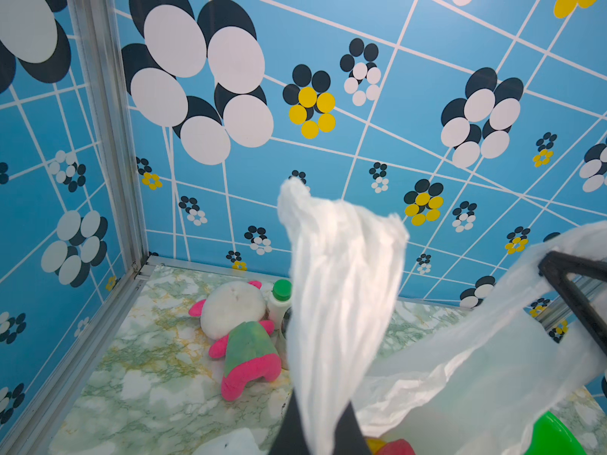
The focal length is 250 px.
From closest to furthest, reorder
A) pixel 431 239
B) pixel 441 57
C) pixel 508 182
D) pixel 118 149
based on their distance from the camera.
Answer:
pixel 441 57
pixel 118 149
pixel 508 182
pixel 431 239

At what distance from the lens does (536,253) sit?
0.181 m

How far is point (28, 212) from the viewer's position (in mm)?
363

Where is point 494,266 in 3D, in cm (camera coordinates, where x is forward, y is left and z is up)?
(68.2, -52.8, -10.0)

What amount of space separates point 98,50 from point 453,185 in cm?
67.7

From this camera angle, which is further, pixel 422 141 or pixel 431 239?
pixel 431 239

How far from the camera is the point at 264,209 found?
583 mm

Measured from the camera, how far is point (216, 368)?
1.620ft

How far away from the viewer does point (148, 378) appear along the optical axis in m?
0.463

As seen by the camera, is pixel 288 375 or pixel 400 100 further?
pixel 288 375

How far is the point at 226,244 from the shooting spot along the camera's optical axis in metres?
0.642

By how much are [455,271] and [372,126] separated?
1.545ft

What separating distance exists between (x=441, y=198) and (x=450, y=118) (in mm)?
169

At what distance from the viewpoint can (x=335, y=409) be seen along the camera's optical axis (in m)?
0.067

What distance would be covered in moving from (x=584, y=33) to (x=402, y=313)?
2.058 feet

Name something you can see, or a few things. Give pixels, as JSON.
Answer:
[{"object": "fruit", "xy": [395, 448]}]

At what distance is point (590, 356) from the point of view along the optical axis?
16.0cm

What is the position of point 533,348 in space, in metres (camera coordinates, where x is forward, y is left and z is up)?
(0.192, -0.177, -0.087)
